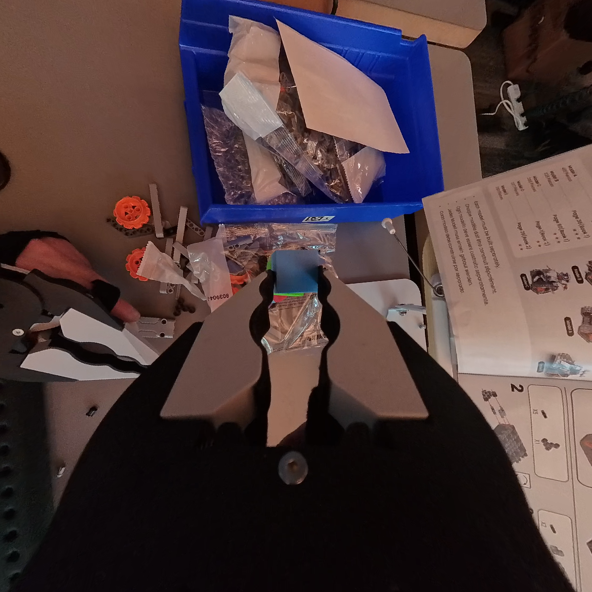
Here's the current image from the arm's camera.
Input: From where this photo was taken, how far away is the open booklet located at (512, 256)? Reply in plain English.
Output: Roughly 18.3 centimetres from the viewpoint.
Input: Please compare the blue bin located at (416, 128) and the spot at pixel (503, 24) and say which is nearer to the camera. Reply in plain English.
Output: The blue bin located at (416, 128) is in front.
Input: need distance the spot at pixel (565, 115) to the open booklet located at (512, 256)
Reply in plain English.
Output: I'd say 224.1 centimetres.
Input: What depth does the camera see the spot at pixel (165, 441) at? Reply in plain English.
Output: I'd say 5.7 centimetres.
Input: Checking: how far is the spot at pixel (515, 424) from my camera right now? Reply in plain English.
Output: That's 19.3 centimetres.
